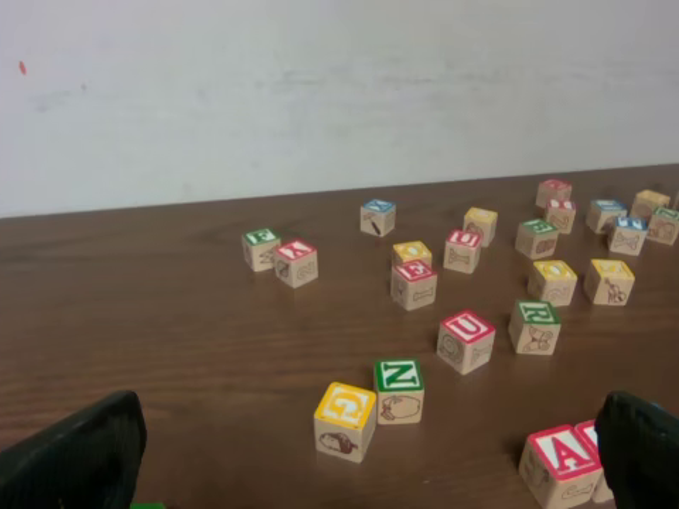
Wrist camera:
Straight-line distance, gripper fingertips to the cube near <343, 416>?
18.1 centimeters.
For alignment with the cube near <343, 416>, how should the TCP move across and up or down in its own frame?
1.3 centimeters left / 12.9 centimeters down.
